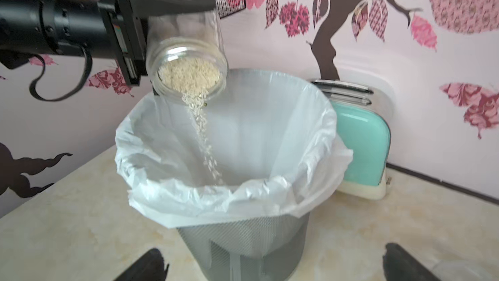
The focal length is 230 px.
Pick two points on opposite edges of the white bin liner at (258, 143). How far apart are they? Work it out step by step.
Physical size ≈ 23.7 cm
Endpoints: (115, 156), (338, 137)
Apparent size = √((338 - 115)² + (156 - 137)²) = 224 px
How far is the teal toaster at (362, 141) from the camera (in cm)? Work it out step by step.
Physical size ≈ 26.0 cm
Endpoints: (349, 83), (376, 199)
Apparent size = √((376 - 349)² + (199 - 83)²) = 119 px
Depth = focal length · physical size / apparent size = 230 · 26.0 / 119 = 50.3 cm
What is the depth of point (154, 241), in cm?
46.7
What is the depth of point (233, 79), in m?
0.397
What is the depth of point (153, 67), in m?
0.220
